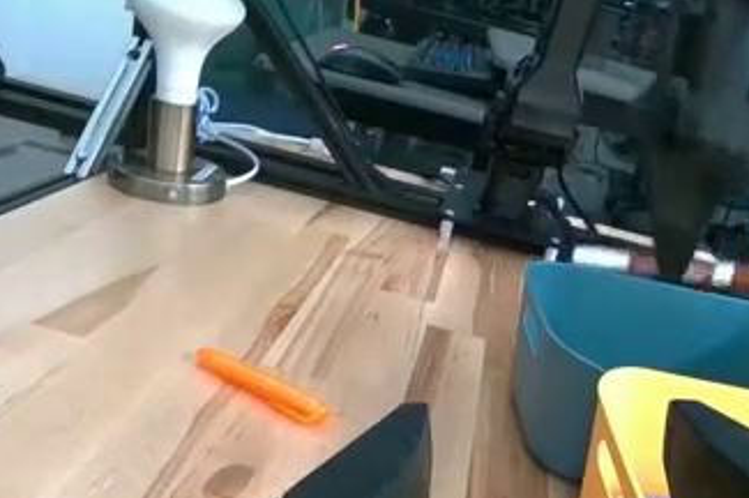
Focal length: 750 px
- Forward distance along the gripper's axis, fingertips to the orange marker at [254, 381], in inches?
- 10.7 in
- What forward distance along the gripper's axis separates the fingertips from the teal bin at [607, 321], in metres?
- 0.374 m
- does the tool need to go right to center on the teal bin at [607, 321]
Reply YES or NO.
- YES
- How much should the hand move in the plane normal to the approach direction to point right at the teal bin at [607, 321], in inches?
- right 3.0 in / down 5.2 in
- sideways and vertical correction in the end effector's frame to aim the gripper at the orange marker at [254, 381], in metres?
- left 0.132 m / down 0.127 m
